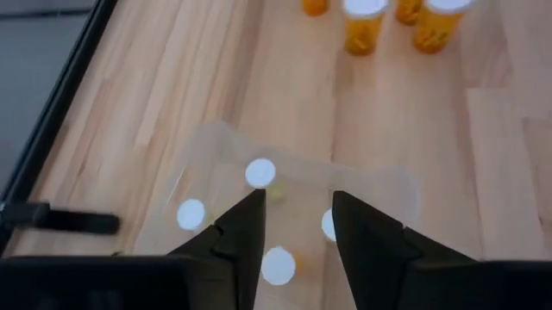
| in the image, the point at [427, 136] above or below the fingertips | above |
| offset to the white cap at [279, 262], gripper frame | 1 centimeter to the left, 9 centimeters down and 8 centimeters forward |
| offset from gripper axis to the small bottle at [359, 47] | 9 centimeters to the right and 7 centimeters up |
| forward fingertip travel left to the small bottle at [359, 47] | 27 centimeters |
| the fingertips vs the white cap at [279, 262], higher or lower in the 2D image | higher |
